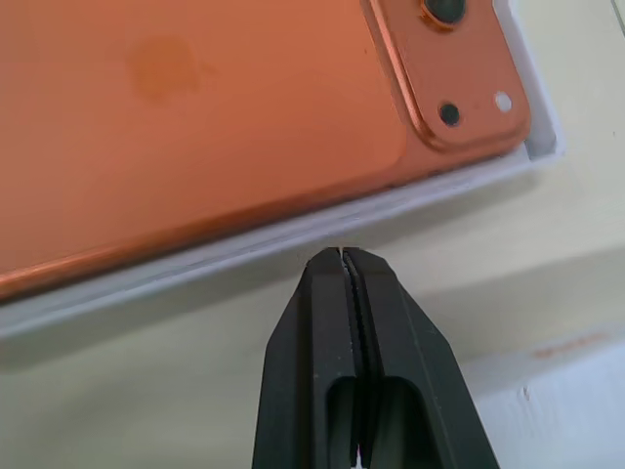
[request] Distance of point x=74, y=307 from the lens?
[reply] 94 mm
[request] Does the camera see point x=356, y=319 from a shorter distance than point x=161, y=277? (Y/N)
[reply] Y
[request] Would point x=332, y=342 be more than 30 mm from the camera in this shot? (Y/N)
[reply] Y
